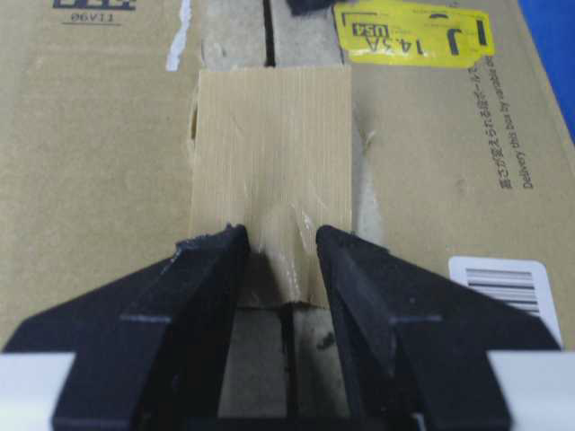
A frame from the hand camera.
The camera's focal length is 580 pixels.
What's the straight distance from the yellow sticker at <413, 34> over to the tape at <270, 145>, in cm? about 8.5 cm
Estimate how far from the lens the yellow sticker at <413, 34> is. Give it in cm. about 22.2 cm
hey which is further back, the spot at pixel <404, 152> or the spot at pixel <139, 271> the spot at pixel <404, 152>
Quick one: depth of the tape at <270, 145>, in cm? about 17.7 cm
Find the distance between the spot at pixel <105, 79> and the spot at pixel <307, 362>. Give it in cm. about 11.9 cm
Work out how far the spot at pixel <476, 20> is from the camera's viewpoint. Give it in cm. about 23.1 cm
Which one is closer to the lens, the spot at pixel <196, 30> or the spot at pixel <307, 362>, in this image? the spot at pixel <307, 362>
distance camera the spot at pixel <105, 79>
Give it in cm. about 20.2 cm
